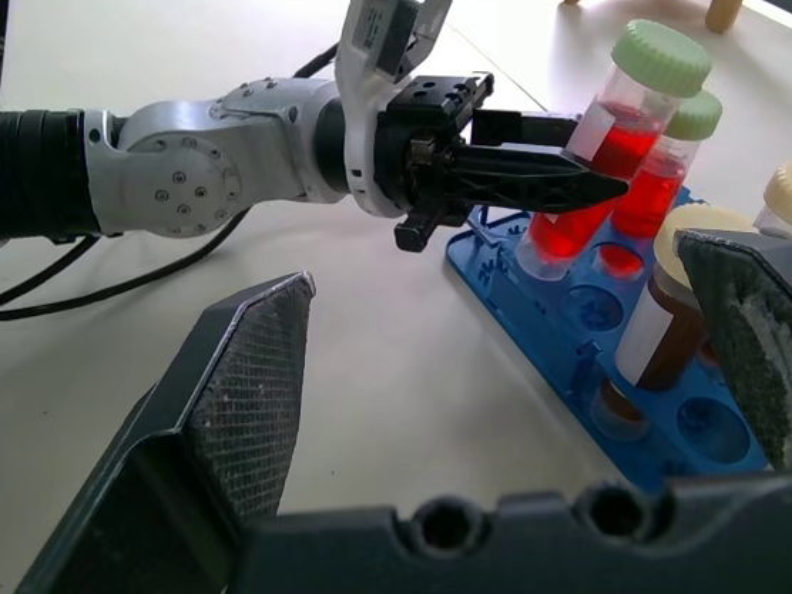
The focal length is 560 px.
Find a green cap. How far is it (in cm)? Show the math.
Location: (657, 56)
Edges: (620, 38), (704, 80)
Span in pixels = sqrt((704 - 620)^2 + (80 - 38)^2) = 94 px
Real span ≈ 3.4 cm
Depth = focal length * real span / span in pixels = 560 * 3.4 / 94 = 20.3 cm
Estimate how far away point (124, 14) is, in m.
0.493
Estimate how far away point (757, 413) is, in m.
0.078
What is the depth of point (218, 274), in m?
0.292
